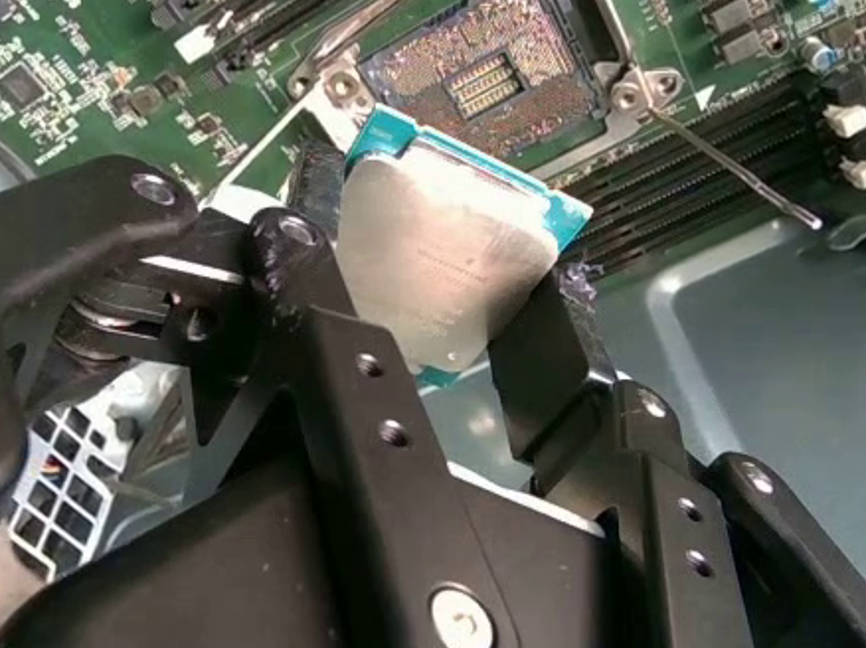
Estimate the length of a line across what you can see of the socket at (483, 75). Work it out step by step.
Actual span ≈ 4.8 cm
Edges: (448, 12), (523, 148)
Span in pixels = √((523 - 448)² + (148 - 12)²) = 155 px
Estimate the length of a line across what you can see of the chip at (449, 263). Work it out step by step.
Actual span ≈ 3.7 cm
Edges: (343, 208), (523, 301)
Span in pixels = √((523 - 343)² + (301 - 208)²) = 203 px
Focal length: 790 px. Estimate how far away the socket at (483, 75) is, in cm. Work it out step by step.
Depth = focal length · actual span / span in pixels = 790 · 4.8 / 155 = 24.5 cm
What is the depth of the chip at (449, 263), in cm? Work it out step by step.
Depth = focal length · actual span / span in pixels = 790 · 3.7 / 203 = 14.4 cm
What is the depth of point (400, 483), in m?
0.075
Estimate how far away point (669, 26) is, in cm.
22.4
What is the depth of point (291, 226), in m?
0.120
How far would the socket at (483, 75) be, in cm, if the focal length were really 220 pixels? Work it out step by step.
Depth = focal length · actual span / span in pixels = 220 · 4.8 / 155 = 6.8 cm
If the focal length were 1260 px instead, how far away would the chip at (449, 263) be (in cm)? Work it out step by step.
Depth = focal length · actual span / span in pixels = 1260 · 3.7 / 203 = 23.0 cm
